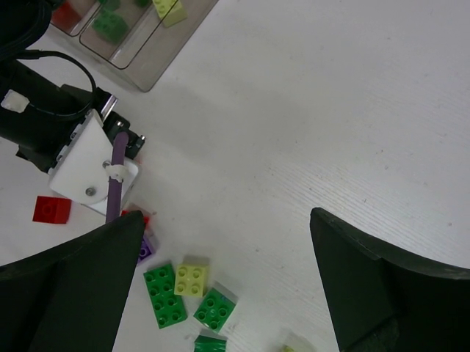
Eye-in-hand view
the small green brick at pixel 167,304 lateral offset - Left 70 mm.
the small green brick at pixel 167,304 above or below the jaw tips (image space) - Below.
